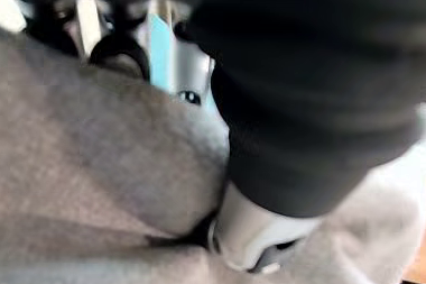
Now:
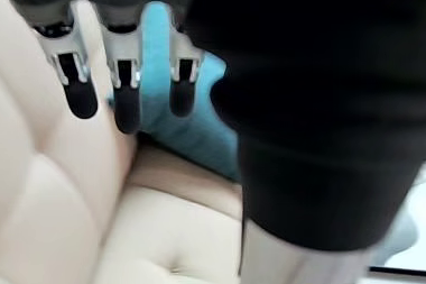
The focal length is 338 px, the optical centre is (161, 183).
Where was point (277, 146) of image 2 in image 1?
on the gripper
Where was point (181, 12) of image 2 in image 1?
on the gripper
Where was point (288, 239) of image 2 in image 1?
on the gripper
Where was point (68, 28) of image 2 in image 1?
on the gripper
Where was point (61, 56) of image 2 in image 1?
on the gripper
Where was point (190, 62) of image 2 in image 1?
on the gripper
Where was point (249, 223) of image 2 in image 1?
on the gripper
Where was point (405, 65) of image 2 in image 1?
on the gripper
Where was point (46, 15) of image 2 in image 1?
on the gripper
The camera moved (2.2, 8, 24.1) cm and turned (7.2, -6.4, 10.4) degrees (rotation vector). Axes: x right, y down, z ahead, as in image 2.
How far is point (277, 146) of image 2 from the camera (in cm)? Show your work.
In image 1: it moves with the camera, so can't triangulate
Estimated depth ≈ 6.1 cm
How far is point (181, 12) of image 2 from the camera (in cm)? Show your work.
In image 1: it moves with the camera, so can't triangulate
Estimated depth ≈ 7.1 cm
